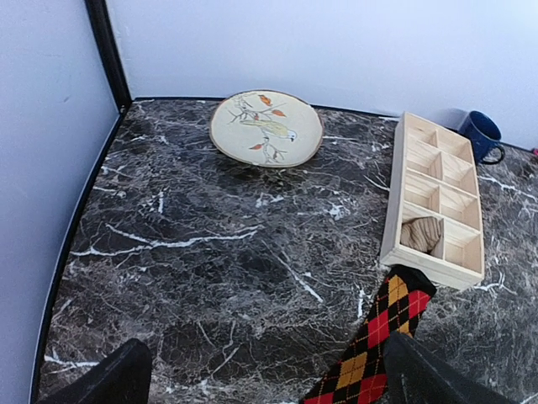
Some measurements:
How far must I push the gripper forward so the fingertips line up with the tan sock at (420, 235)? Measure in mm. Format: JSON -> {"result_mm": 261}
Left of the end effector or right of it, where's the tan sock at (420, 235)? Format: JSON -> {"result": "right"}
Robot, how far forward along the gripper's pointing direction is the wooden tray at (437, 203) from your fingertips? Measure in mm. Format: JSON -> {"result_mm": 315}
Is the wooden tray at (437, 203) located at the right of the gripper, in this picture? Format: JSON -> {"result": true}
